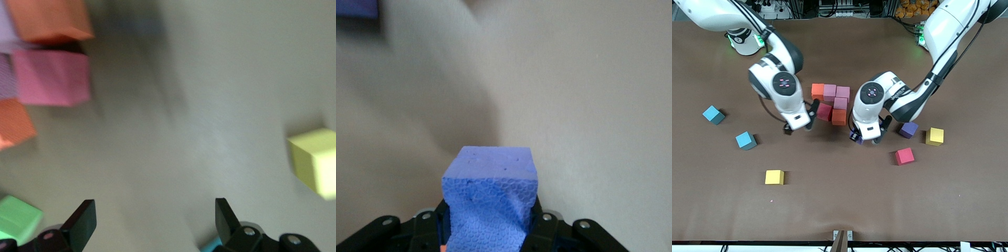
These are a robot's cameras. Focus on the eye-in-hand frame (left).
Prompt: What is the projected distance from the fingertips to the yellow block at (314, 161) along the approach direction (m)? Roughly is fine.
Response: Around 0.09 metres forward.

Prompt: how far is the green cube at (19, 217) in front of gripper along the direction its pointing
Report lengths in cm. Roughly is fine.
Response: Looks like 14 centimetres.

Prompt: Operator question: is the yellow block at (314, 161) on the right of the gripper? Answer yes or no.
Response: yes

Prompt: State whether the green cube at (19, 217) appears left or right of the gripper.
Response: Left, I think.

